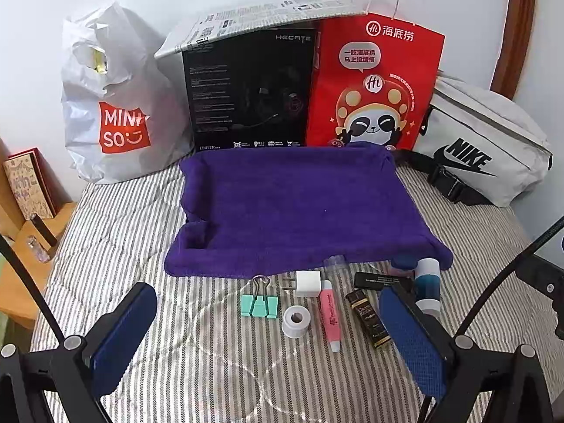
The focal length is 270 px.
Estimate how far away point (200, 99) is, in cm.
41.4
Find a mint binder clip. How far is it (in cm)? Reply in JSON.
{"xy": [259, 303], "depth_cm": 29.7}
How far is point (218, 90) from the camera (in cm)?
40.4
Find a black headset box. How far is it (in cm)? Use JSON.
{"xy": [249, 89], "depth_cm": 40.9}
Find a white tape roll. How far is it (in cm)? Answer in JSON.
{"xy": [297, 321], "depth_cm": 27.1}
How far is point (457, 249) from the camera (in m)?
0.349
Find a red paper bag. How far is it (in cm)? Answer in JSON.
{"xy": [377, 81], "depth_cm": 39.1}
